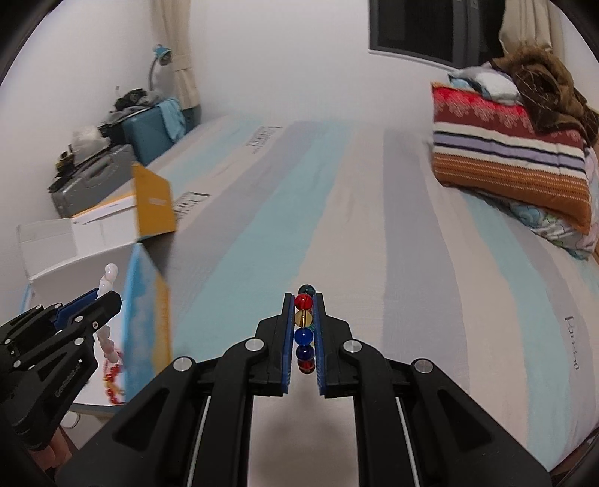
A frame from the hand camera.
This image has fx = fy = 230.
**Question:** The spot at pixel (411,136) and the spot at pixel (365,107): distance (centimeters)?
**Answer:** 26.5 cm

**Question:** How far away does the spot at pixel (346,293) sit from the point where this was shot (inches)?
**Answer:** 14.2 in

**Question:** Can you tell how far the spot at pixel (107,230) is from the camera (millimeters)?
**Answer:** 428 mm

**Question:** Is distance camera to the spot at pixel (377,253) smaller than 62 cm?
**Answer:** Yes

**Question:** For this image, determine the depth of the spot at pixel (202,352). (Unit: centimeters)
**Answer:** 28.0 cm

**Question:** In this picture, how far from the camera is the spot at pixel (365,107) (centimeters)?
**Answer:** 96.3 cm

